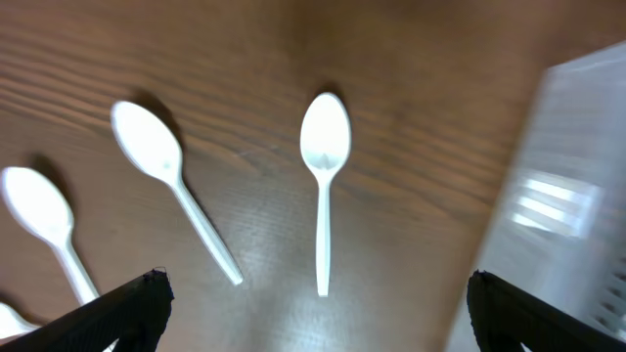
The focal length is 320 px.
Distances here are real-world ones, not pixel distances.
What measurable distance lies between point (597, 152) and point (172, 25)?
0.35 meters

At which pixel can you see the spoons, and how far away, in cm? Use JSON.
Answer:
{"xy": [325, 167], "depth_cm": 25.0}

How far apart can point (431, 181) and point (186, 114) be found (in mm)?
204

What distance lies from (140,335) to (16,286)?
29.1 cm

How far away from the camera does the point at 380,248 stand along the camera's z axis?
27.0cm

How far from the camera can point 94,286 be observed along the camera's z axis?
0.900 ft

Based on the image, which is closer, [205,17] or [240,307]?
[205,17]

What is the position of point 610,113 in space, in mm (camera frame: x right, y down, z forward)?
(233, -50, 249)

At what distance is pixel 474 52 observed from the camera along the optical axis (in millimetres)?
242

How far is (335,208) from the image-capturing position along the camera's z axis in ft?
0.86

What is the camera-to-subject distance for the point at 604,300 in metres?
0.26

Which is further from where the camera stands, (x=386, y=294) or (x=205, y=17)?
(x=386, y=294)

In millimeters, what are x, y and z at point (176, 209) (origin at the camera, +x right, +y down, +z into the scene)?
(-116, 27, 263)

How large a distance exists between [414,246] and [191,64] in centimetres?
23.3

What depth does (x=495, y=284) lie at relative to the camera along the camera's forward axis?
0.267 feet

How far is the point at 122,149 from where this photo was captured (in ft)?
0.83

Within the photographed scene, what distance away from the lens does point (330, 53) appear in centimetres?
24.2

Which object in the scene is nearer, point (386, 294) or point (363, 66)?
point (363, 66)
